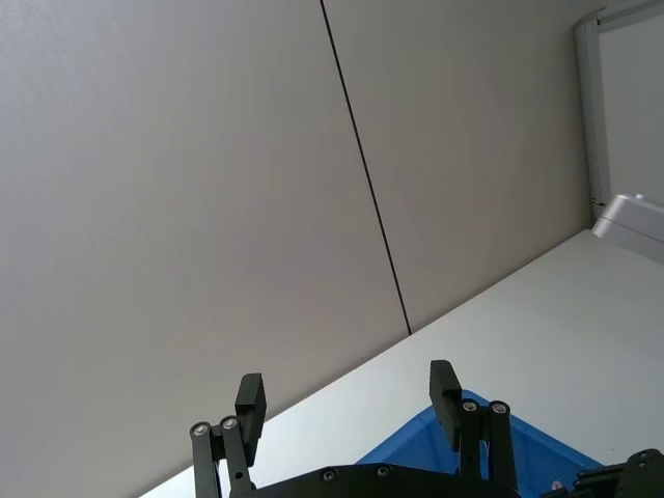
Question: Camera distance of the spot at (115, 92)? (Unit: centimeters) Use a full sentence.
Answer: The estimated depth of the spot at (115, 92) from the camera is 39.7 centimeters.

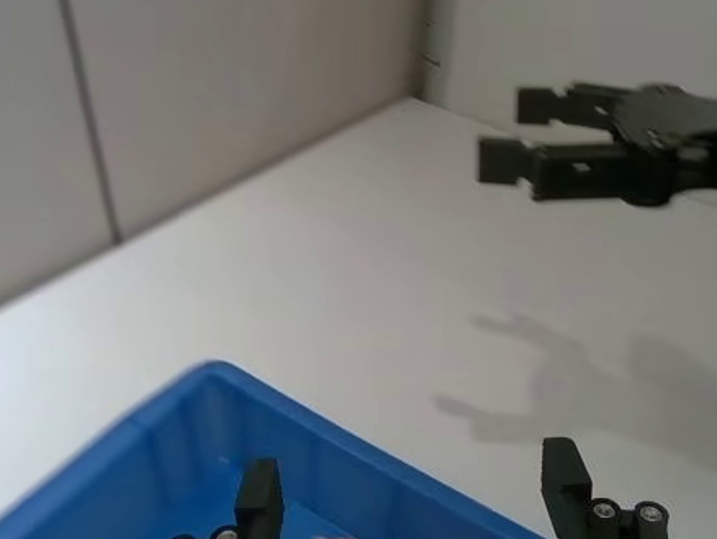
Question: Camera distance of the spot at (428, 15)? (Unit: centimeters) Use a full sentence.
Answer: The estimated depth of the spot at (428, 15) from the camera is 73.2 centimeters.

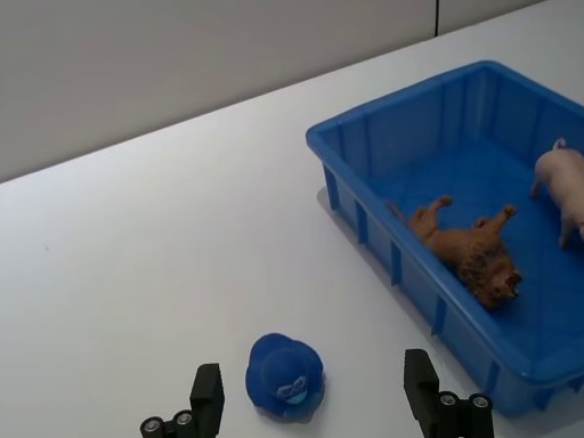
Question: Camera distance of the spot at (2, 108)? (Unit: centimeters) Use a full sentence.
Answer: The estimated depth of the spot at (2, 108) from the camera is 46.7 centimeters.

